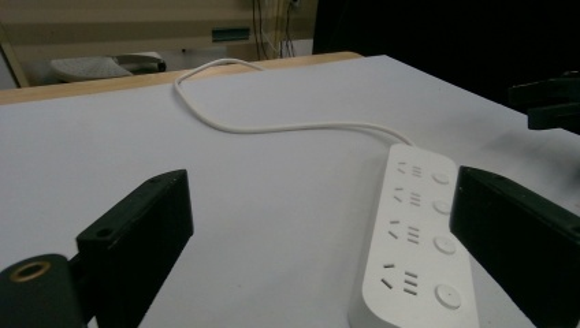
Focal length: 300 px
Does point (41, 55) or point (406, 202) sit farther from the camera?
Point (41, 55).

What is the distance between the camera and the power strip @ (413, 239) in centimetres?
Approximately 21.1 cm.

Tell me the distance from the camera to point (77, 212). (in centimetres)
Approximately 23.5 cm.

